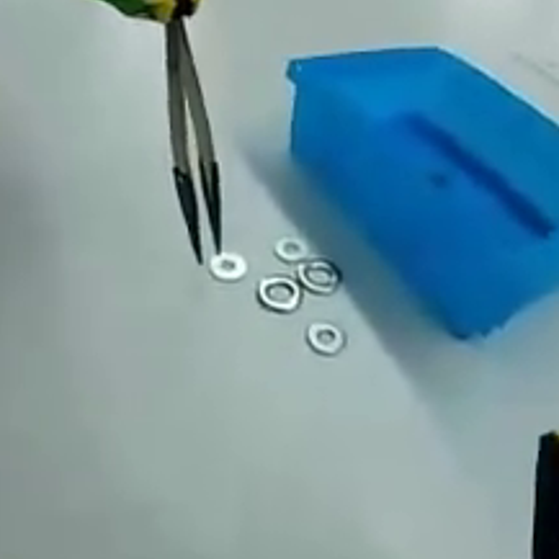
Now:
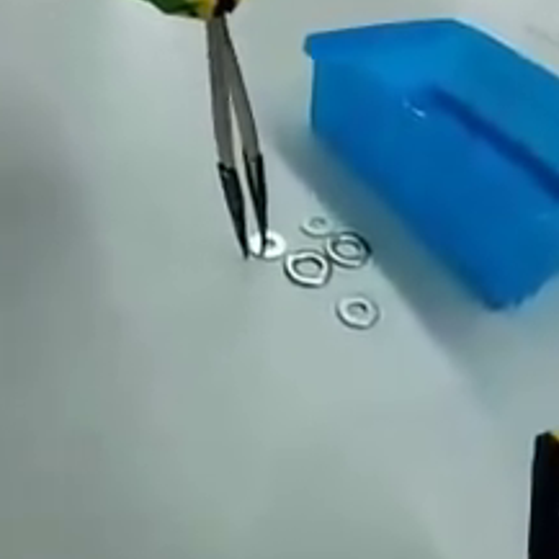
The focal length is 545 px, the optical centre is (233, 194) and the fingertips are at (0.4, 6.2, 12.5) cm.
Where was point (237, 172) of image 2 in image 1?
[192, 179]
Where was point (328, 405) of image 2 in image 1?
[294, 428]
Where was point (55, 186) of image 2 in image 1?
[31, 191]
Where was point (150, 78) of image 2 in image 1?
[131, 85]
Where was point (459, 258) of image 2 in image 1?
[429, 289]
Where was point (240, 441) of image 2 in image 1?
[208, 458]
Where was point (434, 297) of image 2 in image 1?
[402, 326]
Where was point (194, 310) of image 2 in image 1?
[165, 327]
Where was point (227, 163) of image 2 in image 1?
[182, 168]
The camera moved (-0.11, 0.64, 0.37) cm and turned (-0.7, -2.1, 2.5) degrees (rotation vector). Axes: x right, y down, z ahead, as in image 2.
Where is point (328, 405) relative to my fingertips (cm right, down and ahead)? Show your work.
Same point in image 1: (294, 428)
Lens distortion: too large to triangulate
Depth: about 16.9 cm
Right of the camera: about 3.1 cm
Down from the camera: about 7.0 cm
Offset = (right, down, depth) - fingertips = (3.1, 7.0, 16.9) - (0.4, 6.2, 12.5) = (2.7, 0.8, 4.4) cm
Between the fingers? no
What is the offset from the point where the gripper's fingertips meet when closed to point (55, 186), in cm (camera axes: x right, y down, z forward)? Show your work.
Same point in image 1: (31, 191)
Lens distortion: too large to triangulate
Depth: about 25.7 cm
Right of the camera: about -8.7 cm
Down from the camera: about -0.4 cm
Offset = (right, down, depth) - fingertips = (-8.7, -0.4, 25.7) - (0.4, 6.2, 12.5) = (-9.1, -6.6, 13.2) cm
Between the fingers? no
